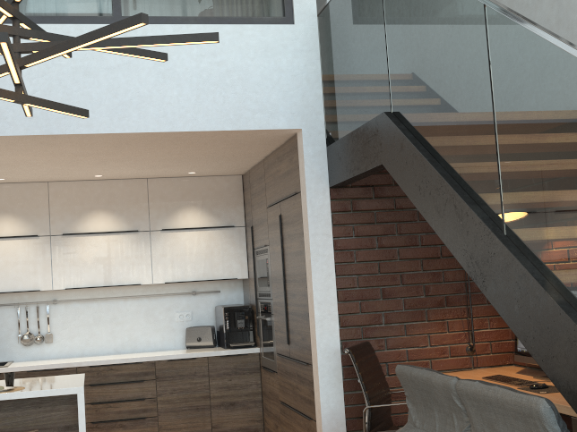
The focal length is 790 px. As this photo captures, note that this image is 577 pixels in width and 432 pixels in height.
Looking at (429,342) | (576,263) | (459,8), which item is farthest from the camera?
(429,342)

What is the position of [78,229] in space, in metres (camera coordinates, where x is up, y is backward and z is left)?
(-0.12, -6.83, 1.83)

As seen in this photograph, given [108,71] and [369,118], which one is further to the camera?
[108,71]

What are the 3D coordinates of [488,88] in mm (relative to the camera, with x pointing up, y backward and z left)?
(514, -3248, -802)

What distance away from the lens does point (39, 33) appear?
236cm

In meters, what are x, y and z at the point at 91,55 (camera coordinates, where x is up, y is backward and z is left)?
(1.01, -4.93, 1.23)

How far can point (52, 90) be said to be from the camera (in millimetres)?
4850

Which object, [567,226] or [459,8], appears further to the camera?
[459,8]

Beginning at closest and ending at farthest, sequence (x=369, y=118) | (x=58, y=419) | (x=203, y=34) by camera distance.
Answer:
(x=203, y=34) → (x=369, y=118) → (x=58, y=419)

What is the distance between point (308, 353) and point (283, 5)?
7.64 ft

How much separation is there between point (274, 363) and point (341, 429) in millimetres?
1307

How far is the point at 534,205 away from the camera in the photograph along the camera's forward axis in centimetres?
296

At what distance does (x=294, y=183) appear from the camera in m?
5.47

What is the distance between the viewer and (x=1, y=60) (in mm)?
4792

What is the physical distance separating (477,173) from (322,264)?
195 centimetres

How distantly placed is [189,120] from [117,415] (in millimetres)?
2808

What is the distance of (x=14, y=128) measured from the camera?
477 cm

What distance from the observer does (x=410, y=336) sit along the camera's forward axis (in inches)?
207

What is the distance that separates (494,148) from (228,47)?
242 cm

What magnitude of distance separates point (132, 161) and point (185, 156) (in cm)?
43

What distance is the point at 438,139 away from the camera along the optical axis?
3713 mm

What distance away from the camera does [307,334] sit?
5302 millimetres

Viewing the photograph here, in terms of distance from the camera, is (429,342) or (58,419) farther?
(429,342)
